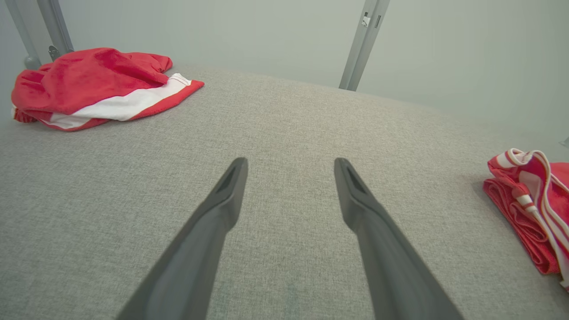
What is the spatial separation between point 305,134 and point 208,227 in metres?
0.228

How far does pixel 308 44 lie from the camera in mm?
699

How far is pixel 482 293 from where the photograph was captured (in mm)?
172

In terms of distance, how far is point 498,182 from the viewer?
23.8cm

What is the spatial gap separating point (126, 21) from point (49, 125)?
2.130 ft

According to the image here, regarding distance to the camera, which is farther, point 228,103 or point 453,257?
point 228,103

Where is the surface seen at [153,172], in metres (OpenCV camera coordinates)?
(-0.127, 0.019, 0.207)

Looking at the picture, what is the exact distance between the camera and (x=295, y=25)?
66.6cm

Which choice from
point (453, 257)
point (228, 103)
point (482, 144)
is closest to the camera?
point (453, 257)

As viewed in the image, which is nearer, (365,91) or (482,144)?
(482,144)

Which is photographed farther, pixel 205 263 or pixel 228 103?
pixel 228 103

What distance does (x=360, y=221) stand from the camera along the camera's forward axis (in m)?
0.076

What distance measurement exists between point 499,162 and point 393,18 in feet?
1.953

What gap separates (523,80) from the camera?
0.725 meters

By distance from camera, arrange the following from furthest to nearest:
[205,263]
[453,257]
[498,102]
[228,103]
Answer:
[498,102] > [228,103] > [453,257] > [205,263]

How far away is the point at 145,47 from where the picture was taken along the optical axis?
72.9 cm

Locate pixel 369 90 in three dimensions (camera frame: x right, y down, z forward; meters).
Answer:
(0.312, -0.232, 0.787)

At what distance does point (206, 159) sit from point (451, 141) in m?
0.364

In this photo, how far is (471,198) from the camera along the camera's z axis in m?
0.244

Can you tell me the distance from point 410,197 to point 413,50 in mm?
671

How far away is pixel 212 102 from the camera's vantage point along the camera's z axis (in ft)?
1.041

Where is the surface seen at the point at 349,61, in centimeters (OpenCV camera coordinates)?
(21.9, -31.0, 72.6)

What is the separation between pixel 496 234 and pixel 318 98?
29.7 centimetres
